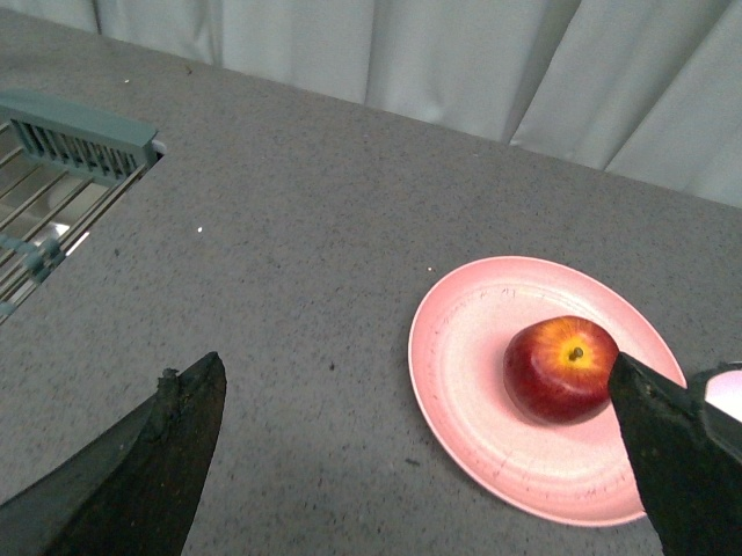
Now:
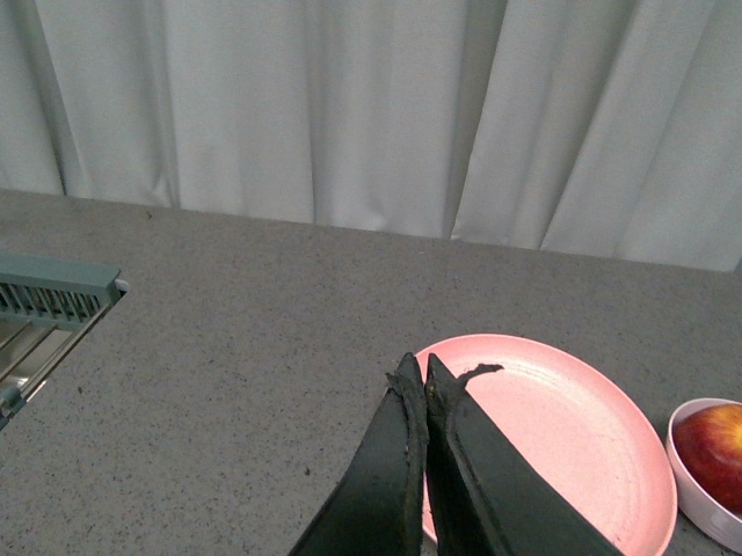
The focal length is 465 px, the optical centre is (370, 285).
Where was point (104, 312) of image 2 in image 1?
[141, 173]
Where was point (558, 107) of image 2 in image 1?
[677, 1]
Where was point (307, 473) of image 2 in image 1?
[332, 368]
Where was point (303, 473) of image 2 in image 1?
[327, 367]
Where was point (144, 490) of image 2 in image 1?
[176, 360]
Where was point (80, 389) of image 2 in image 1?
[117, 252]
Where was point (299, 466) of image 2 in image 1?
[325, 360]
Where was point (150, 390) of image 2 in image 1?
[184, 263]
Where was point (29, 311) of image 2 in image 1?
[65, 159]
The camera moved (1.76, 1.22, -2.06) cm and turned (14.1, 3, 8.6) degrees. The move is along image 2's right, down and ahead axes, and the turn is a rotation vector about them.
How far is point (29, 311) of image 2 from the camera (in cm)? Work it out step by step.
Same point in image 1: (65, 159)
Lens distortion: small
Without the rotation = (65, 159) rotated by (-14.1, -3, -8.6) degrees = (30, 322)
Parallax in y = 322 - 311 = 11 px
Pixels from centre = 322 - 285 = 37 px
Depth = (focal length × move down - pixels from centre × move ahead) / parallax = (465 × 1.22 - 37 × (-2.06)) / 11 = (567.3 - (-76.22)) / 11 = 643.52 / 11 = 58.5 cm
